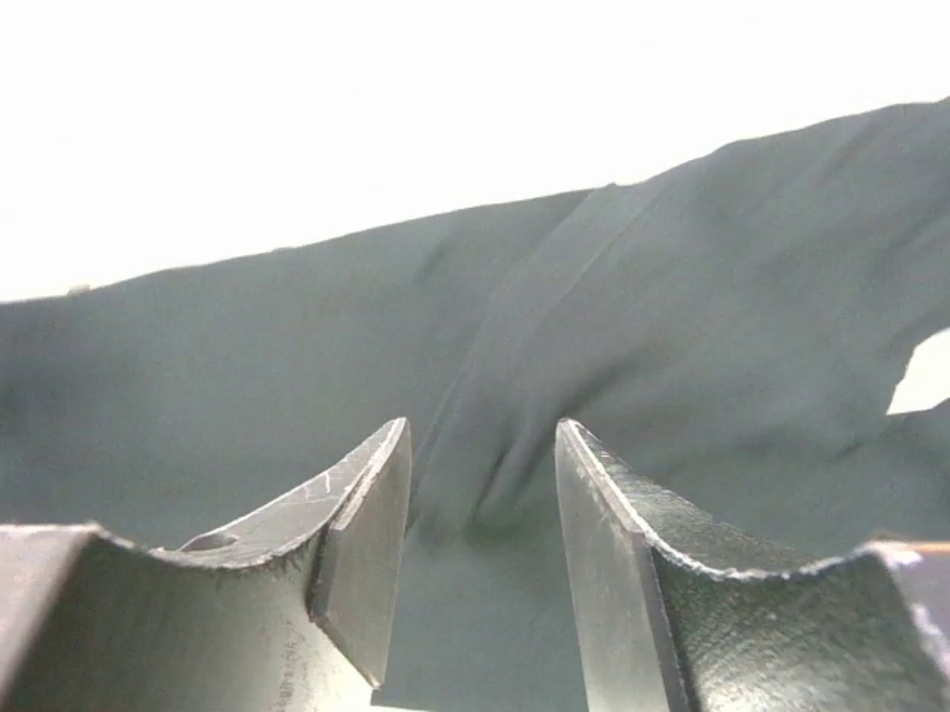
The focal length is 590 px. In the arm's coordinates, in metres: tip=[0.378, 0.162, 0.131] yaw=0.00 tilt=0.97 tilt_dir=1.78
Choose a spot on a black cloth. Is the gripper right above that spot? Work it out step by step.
Black cloth: pixel (723, 312)
Where the gripper would land: (552, 423)
Offset right in the image: about 0.070 m
Offset up in the image: about 0.046 m
Image right, in the arm's axes = (cos(yaw), sin(yaw)) = (cos(0.00), sin(0.00)) = (1.000, 0.000)
Image up, in the arm's axes = (-sin(yaw), cos(yaw)) = (0.000, 1.000)
Move = offset right * image right + offset up * image up = 0.070 * (1.000, 0.000) + 0.046 * (0.000, 1.000) = (0.070, 0.046) m
New position = tip + move = (0.378, 0.162) + (0.070, 0.046) = (0.448, 0.208) m
Distance to move = sqrt(0.070^2 + 0.046^2) = 0.084 m
Lined up (within 0.02 m)? 0.084 >= 0.02, so no
